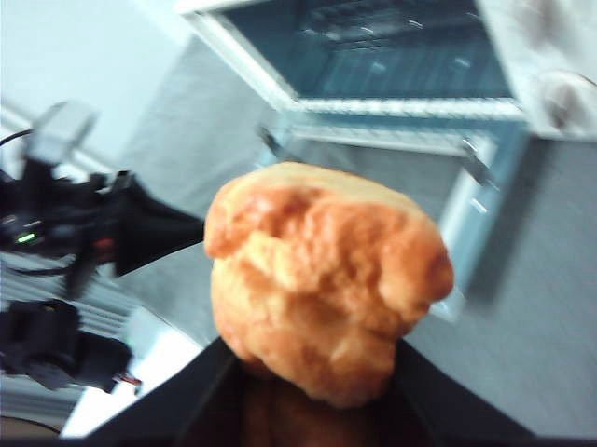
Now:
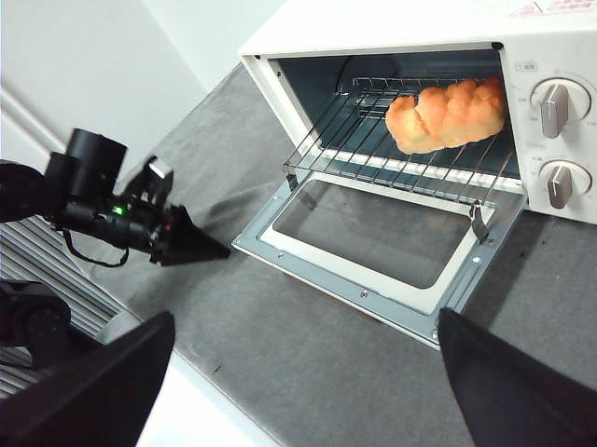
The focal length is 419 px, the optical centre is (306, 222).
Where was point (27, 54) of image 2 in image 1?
out of view
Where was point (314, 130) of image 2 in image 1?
[283, 80]
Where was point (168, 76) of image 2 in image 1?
[143, 44]
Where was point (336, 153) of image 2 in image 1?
[315, 102]
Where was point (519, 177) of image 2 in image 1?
[516, 99]
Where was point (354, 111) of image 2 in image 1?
[324, 47]
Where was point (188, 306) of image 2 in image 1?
[196, 292]
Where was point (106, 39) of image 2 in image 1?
[70, 19]
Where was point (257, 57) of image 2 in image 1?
[199, 13]
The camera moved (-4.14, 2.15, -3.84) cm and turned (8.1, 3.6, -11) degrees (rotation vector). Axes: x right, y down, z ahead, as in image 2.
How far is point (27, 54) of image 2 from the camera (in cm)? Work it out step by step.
In image 1: out of view, so can't triangulate
Depth ~ 121.9 cm
